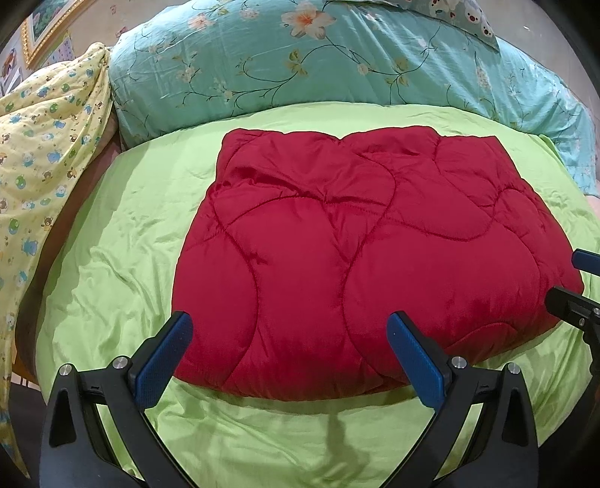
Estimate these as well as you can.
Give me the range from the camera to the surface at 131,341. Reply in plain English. 8.8 inches from the camera.
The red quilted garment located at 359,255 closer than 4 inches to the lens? no
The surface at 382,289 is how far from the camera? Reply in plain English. Close to 5.8 inches.
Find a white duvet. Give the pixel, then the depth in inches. This photo doesn't show any white duvet.
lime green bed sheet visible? yes
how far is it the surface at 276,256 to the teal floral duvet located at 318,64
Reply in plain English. Best guess: 19.4 inches.
